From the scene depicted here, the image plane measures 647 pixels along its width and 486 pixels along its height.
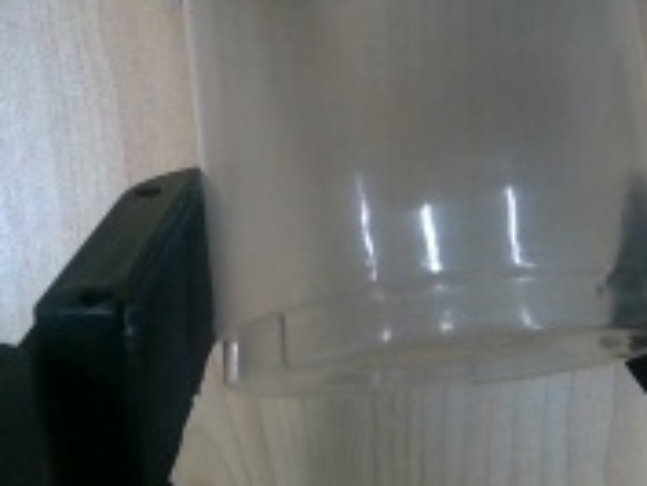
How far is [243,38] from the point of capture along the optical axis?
8.5 cm

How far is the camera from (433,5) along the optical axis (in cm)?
7.9

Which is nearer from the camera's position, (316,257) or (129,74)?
(316,257)

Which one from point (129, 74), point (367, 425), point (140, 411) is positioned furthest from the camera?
point (367, 425)

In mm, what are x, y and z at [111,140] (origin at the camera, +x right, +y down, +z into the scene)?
(-49, -24, 185)

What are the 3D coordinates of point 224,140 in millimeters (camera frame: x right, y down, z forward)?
(-11, -11, 87)

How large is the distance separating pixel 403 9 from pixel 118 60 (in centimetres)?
11.8

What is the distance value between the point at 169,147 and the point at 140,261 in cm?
11.3

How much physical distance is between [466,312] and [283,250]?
0.02 m

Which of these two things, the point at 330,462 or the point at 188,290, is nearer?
the point at 188,290

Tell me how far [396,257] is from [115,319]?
2.7 centimetres

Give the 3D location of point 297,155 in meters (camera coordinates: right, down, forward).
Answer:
(-0.003, -0.009, 0.081)

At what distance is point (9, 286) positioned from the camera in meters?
0.19

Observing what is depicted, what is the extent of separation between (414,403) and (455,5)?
5.81 inches

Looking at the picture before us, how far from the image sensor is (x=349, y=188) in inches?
3.11

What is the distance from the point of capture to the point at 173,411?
84mm

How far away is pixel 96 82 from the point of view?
0.18m

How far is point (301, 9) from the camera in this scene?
8.2 cm

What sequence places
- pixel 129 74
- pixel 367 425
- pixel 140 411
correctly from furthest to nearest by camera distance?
pixel 367 425, pixel 129 74, pixel 140 411

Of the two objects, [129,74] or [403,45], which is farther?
[129,74]

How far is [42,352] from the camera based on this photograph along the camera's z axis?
0.07m

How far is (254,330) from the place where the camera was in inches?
3.26

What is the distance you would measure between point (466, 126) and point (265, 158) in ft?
0.07
